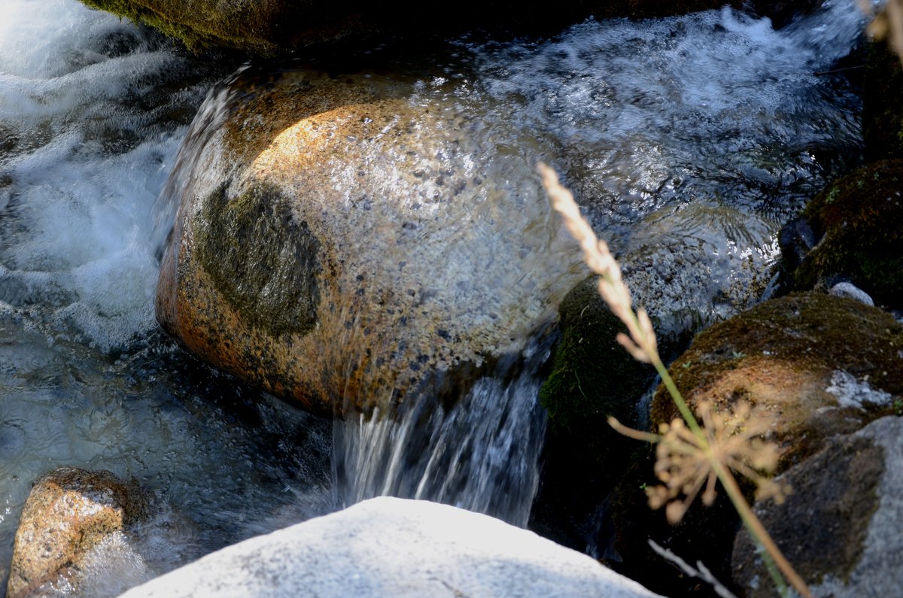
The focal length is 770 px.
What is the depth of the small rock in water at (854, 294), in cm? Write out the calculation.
Opposite edges: (828, 290), (874, 304)
True size ≈ 17.6 cm
Size in pixels = √((874 − 828)² + (304 − 290)²) = 48 px
Depth = focal length × true size / size in pixels = 770 × 17.6 / 48 = 282.3 cm
